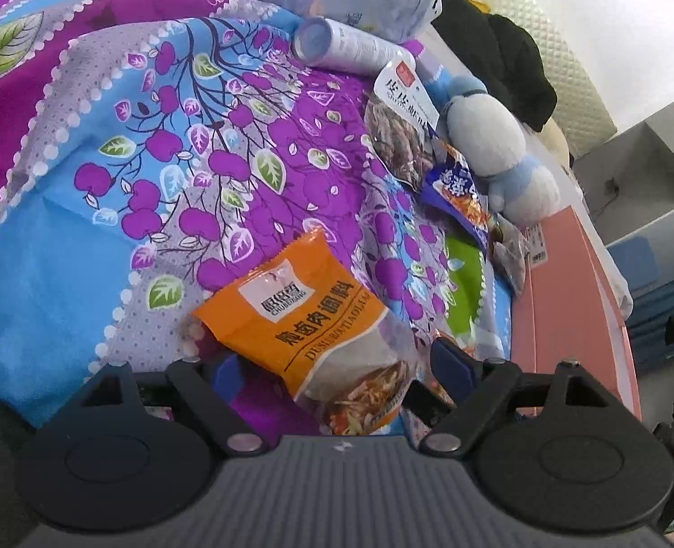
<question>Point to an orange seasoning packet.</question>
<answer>(310, 323)</answer>
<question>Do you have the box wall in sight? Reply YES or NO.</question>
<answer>YES</answer>
